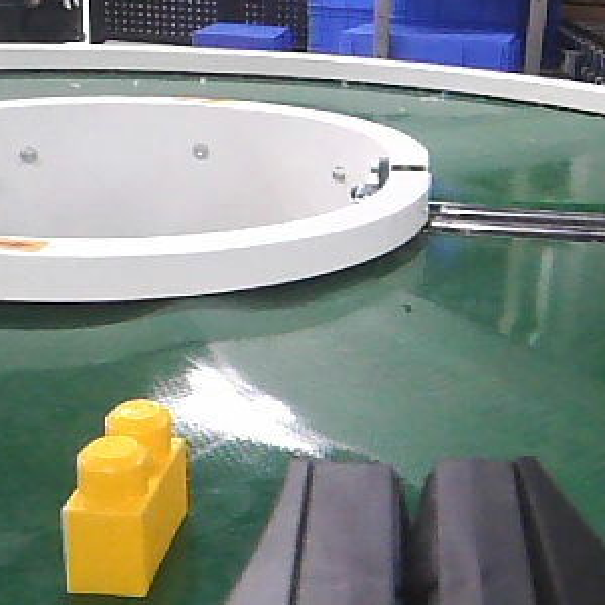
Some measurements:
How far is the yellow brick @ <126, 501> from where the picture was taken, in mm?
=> 391
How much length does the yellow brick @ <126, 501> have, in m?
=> 0.079
